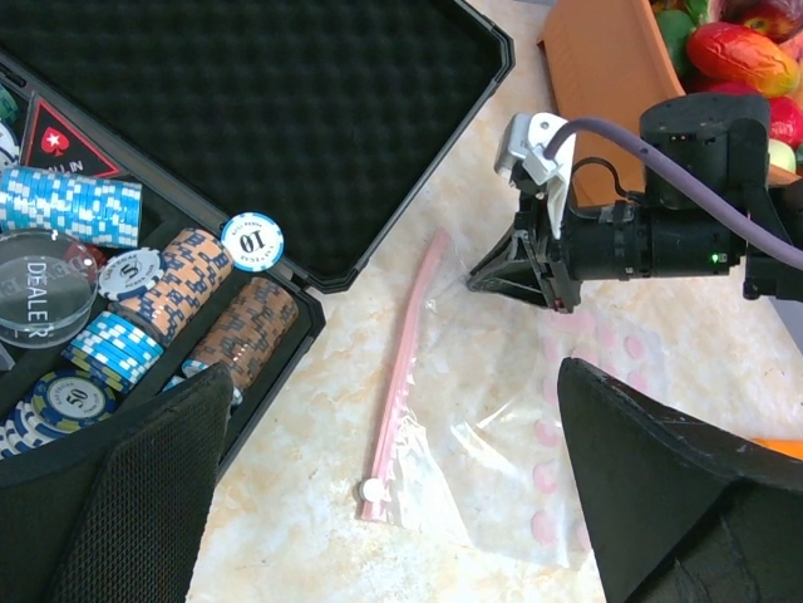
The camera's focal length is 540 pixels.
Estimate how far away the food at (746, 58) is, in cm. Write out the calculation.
True span ~ 10.7 cm
Edge pixels: (689, 39), (798, 75)
Apparent span = sqrt((798 - 689)**2 + (75 - 39)**2) = 115 px
Distance from the camera = focal length * true span / apparent span = 540 * 10.7 / 115 = 50.2 cm
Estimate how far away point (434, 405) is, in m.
0.44
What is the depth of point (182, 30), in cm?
35.9
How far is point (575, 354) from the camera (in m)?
0.53
